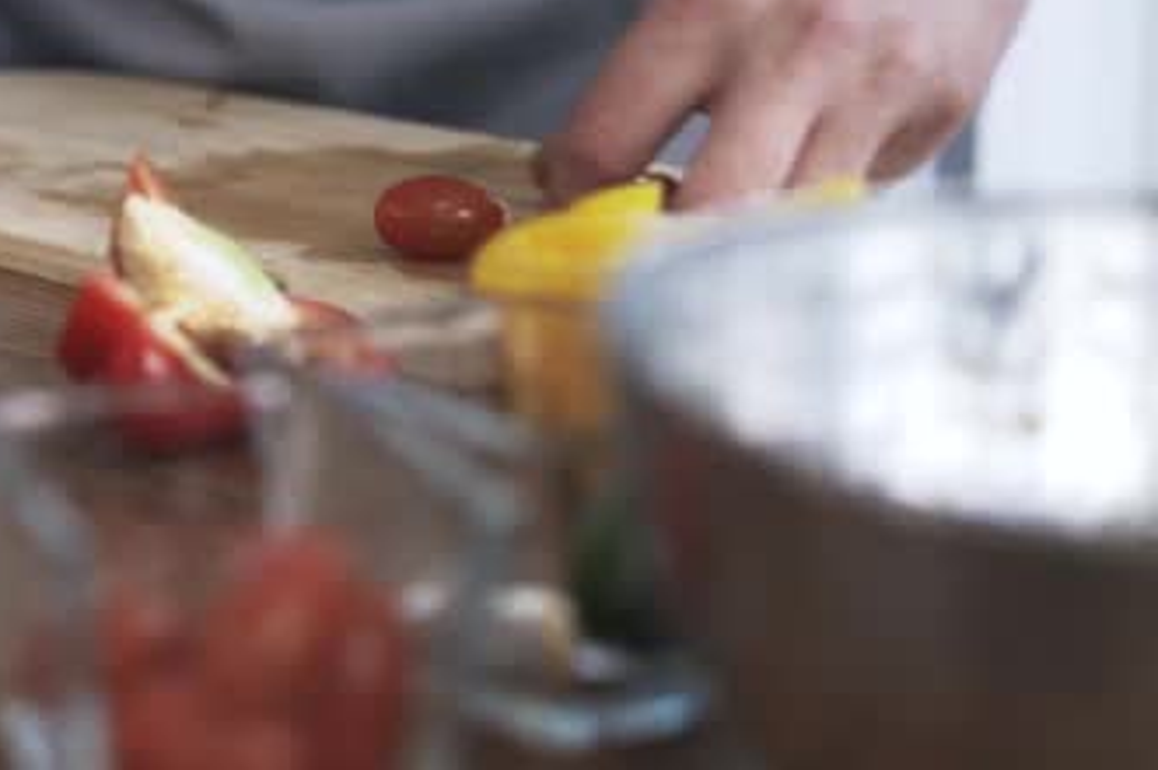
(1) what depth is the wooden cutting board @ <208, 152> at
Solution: Roughly 1.409 m.
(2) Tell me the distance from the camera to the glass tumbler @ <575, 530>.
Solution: It's roughly 0.836 m from the lens.
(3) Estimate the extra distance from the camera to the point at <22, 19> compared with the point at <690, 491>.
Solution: Depth difference is 0.837 m.
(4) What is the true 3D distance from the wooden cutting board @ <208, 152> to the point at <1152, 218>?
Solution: approx 0.556 m
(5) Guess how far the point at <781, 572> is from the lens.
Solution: 0.769 m from the camera.
